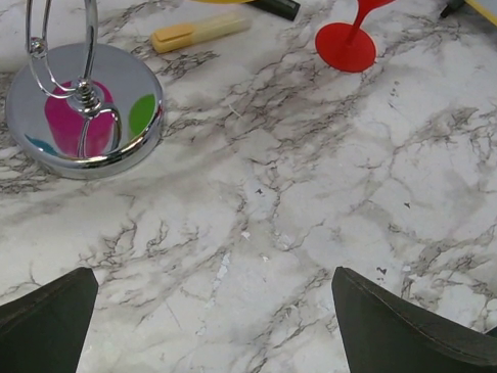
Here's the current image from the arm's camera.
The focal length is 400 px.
Facing the lens head-on, would the marble be off to your right or left?
A: left
B: right
A: left
Suppose the picture is shown in a mirror. Does the marble then appear on the left?
A: yes
B: no
A: yes
